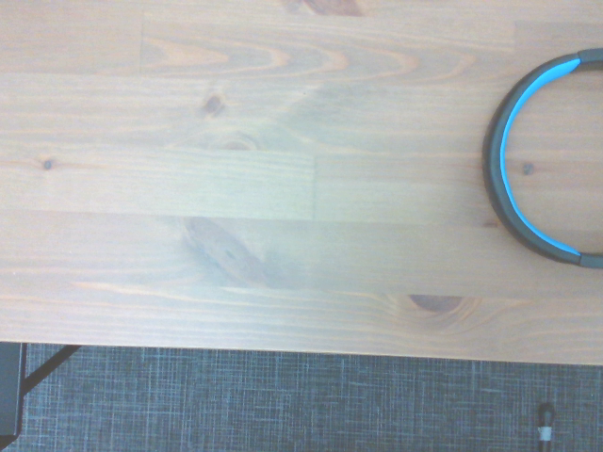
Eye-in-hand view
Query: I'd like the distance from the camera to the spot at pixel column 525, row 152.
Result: I'd estimate 37.5 cm.
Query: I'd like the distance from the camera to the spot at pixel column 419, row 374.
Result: I'd estimate 112.9 cm.
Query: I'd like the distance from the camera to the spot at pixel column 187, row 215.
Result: I'd estimate 37.5 cm.
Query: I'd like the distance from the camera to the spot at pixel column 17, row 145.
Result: I'd estimate 37.9 cm.
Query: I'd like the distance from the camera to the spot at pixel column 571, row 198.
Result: I'd estimate 37.3 cm.
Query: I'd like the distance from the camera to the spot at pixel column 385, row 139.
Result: I'd estimate 37.6 cm.
